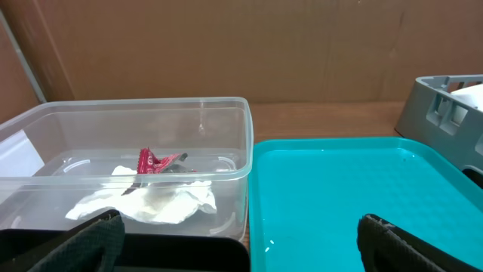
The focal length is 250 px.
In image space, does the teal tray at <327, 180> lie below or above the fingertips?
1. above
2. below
1
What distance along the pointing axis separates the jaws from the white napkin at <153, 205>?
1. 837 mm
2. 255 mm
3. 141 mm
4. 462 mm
3
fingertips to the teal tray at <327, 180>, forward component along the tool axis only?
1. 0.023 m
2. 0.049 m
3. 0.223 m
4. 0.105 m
3
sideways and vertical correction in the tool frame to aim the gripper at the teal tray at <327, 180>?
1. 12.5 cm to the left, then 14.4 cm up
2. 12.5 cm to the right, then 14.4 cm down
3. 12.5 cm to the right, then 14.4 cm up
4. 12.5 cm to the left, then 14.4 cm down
2
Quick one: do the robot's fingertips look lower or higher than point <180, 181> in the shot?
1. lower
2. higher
1
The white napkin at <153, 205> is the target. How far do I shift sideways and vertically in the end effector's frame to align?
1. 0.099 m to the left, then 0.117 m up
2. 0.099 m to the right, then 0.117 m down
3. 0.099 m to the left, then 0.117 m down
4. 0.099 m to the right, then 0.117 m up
3
